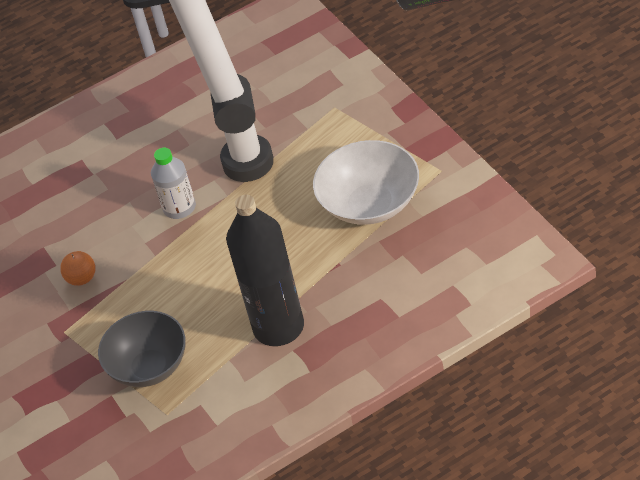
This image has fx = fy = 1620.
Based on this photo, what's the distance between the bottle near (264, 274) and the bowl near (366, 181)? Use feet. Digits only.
1.4
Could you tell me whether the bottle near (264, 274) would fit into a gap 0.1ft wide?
No
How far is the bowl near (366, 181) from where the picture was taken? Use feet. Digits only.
9.4
